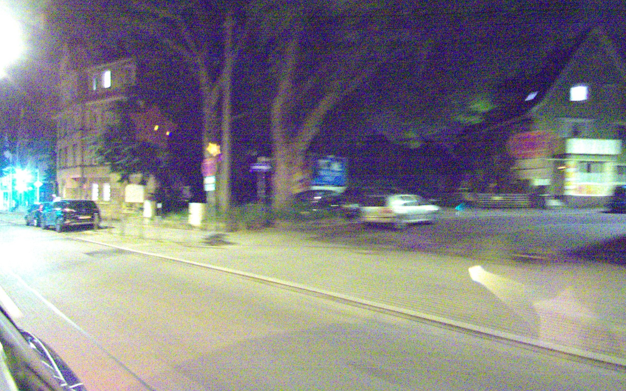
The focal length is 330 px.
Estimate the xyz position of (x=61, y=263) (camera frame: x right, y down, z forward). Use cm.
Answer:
(-616, 163, 791)

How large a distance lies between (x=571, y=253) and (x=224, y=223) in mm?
11689

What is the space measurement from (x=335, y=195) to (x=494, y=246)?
953cm

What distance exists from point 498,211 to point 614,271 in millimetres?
16669

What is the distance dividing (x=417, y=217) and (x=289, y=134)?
6744 millimetres

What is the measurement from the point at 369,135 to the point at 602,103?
17.5m

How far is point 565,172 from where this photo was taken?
87.6 feet

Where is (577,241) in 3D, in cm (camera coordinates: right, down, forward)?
(748, 127, 936)

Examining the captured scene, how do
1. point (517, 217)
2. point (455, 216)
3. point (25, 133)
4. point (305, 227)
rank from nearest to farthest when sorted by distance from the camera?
point (305, 227)
point (517, 217)
point (455, 216)
point (25, 133)

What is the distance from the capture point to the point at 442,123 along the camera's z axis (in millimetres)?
20339

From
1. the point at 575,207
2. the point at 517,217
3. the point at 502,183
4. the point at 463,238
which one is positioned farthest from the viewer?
the point at 502,183

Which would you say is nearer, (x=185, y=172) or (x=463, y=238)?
(x=463, y=238)

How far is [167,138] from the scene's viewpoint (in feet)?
60.5

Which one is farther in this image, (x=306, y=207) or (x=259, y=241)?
(x=306, y=207)

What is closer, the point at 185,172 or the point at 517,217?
the point at 517,217

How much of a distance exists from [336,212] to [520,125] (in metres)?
19.3

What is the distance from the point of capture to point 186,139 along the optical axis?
20.7 m

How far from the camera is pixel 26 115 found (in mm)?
42858

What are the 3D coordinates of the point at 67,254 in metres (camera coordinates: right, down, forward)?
(-7.22, 1.69, 9.52)

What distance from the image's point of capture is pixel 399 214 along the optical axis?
12.7 metres

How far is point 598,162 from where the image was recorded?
2303cm

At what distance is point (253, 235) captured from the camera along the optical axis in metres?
12.8

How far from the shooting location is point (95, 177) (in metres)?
28.1
